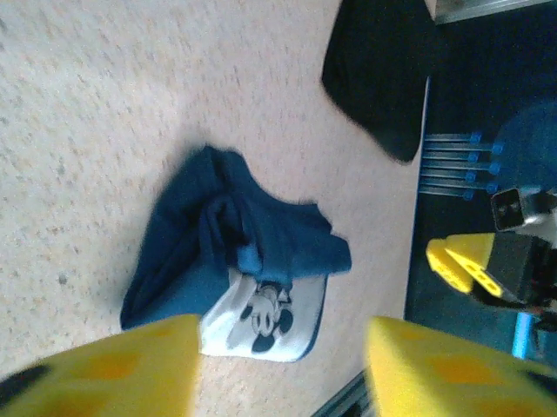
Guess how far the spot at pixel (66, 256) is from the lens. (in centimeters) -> 22.3 cm
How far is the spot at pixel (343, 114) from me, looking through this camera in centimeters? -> 45.2 cm
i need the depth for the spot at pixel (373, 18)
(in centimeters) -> 42.0 cm
